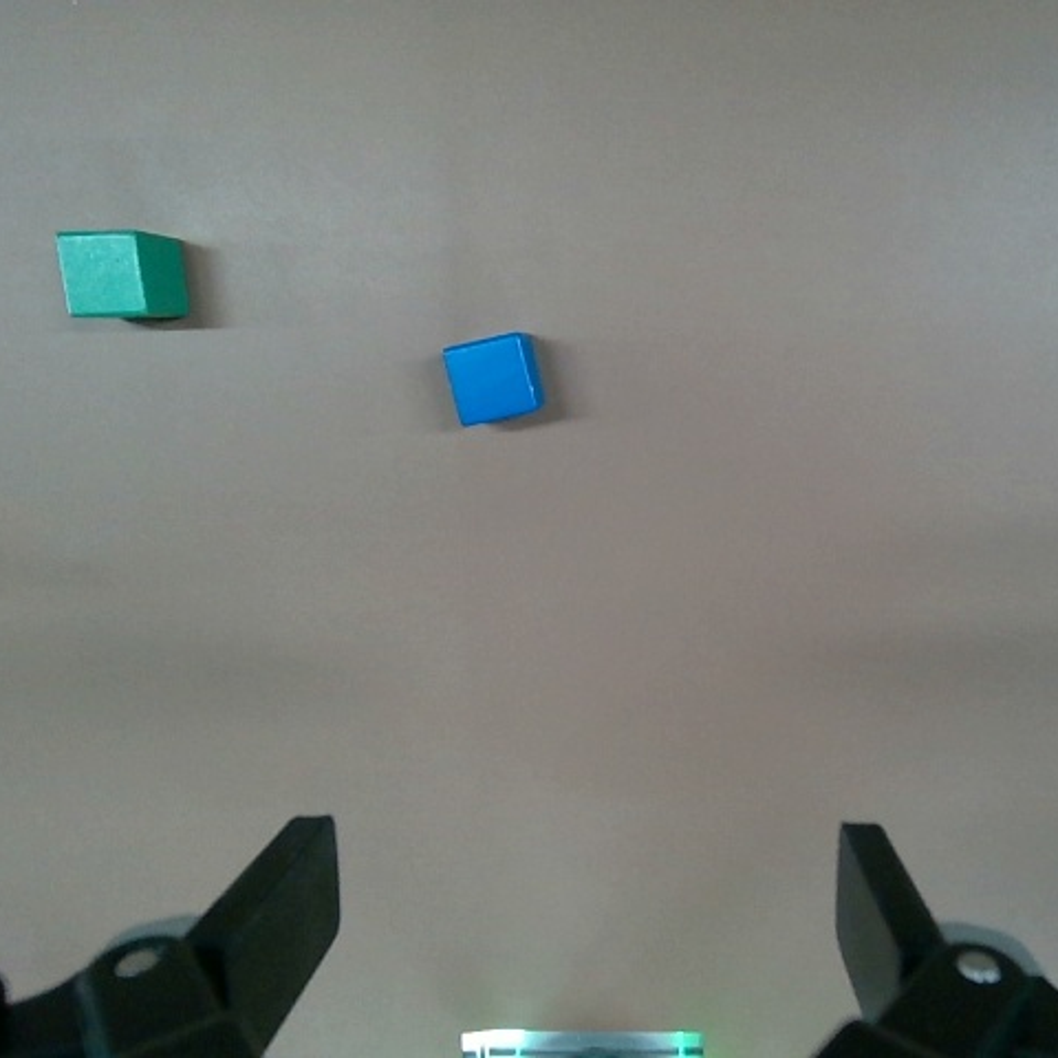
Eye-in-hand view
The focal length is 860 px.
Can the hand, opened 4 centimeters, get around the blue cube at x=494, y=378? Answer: No.
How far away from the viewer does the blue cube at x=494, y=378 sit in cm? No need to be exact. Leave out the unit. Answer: 53
